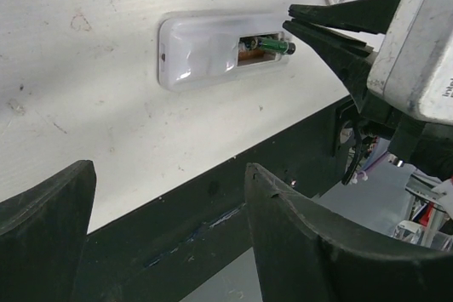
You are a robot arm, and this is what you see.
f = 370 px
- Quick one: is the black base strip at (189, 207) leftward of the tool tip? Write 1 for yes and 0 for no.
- 0
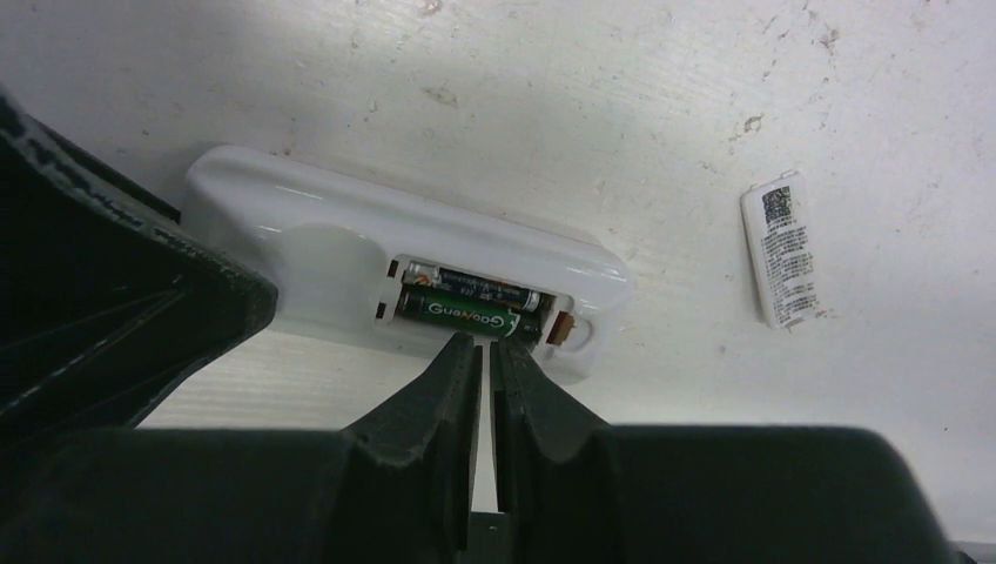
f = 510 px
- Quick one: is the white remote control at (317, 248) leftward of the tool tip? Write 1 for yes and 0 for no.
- 1
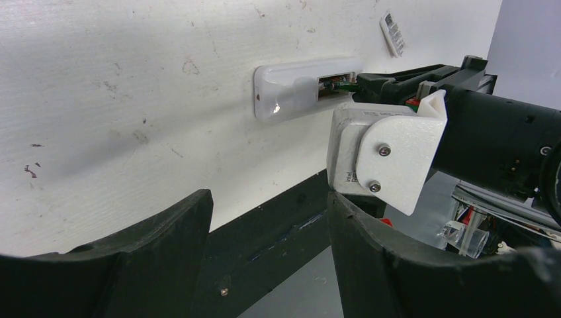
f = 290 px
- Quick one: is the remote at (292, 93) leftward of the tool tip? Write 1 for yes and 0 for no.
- 0
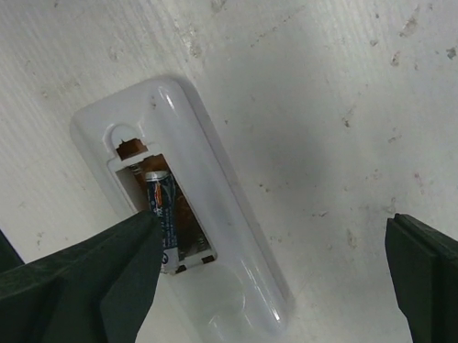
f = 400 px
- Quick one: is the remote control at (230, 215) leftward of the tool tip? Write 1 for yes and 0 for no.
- 1
